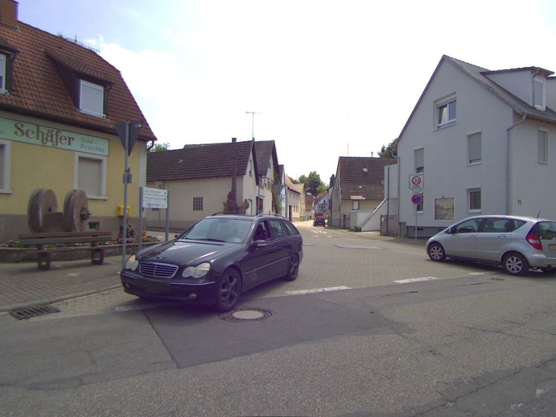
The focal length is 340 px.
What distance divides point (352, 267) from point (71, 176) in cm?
1177

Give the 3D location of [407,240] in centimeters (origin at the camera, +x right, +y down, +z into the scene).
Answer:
(760, 182, 2015)

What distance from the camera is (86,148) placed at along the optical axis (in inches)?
566

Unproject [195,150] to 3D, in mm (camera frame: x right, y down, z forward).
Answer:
(-6997, -4685, 28862)

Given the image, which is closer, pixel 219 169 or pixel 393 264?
pixel 393 264

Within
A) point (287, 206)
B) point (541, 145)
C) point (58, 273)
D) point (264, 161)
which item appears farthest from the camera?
point (287, 206)

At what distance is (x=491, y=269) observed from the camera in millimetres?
9722

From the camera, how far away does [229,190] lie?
23493 millimetres

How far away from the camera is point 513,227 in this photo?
9544 millimetres

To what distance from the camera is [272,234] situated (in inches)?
267

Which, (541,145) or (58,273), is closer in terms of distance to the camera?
(58,273)

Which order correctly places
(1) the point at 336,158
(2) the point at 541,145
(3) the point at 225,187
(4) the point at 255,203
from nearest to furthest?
(2) the point at 541,145
(3) the point at 225,187
(4) the point at 255,203
(1) the point at 336,158

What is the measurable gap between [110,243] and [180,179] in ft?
57.8

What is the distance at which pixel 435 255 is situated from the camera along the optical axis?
1169 centimetres

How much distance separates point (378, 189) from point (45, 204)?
39.4 m

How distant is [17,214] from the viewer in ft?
40.6

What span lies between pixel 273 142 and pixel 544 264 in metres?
39.3

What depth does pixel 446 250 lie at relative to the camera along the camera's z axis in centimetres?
1140

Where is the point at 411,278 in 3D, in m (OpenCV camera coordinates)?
(3.13, 1.57, 8.06)

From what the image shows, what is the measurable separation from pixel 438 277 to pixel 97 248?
8272 mm

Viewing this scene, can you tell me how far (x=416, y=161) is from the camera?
24.0 metres

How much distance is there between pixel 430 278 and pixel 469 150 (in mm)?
14861

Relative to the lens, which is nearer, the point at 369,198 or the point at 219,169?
the point at 219,169
